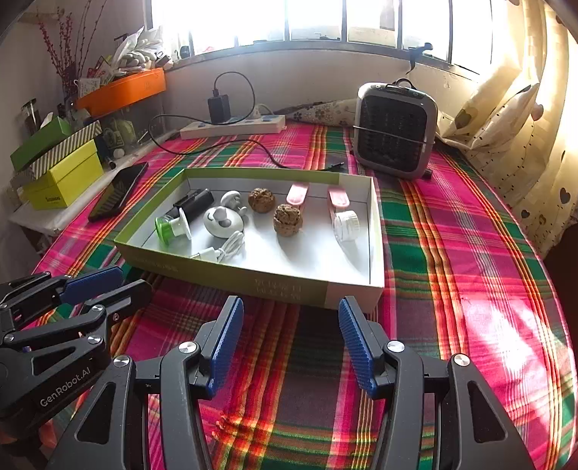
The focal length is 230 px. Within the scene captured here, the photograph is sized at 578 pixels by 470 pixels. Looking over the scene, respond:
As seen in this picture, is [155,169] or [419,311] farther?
[155,169]

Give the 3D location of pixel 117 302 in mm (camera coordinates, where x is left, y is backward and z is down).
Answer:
(105, -110, 40)

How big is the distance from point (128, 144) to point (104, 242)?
406 mm

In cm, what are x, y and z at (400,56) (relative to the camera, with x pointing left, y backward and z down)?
(-26.9, -39.8, -43.5)

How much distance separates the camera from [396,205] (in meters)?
0.27

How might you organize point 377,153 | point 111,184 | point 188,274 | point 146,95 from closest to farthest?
point 188,274 → point 377,153 → point 111,184 → point 146,95

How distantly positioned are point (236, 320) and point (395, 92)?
31.6 cm

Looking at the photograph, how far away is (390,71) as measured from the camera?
42.9 centimetres

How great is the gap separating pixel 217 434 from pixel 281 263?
147mm

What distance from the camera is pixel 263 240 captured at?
22.5cm

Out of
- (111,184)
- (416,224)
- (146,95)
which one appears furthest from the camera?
(146,95)

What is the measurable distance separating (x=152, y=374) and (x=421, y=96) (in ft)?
1.18

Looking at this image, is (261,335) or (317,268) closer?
(261,335)

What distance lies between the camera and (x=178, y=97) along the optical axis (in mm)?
561

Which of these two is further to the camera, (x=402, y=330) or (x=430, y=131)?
(x=430, y=131)

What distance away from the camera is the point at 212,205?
0.28 meters

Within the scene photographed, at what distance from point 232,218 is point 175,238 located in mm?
70

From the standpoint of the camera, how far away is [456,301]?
162 millimetres

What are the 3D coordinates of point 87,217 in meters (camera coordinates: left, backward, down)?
(0.324, -0.273, -0.031)

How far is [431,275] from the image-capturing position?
0.610ft

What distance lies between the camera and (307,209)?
259 millimetres

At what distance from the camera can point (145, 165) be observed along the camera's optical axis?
377 mm

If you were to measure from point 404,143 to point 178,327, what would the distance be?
0.34 metres
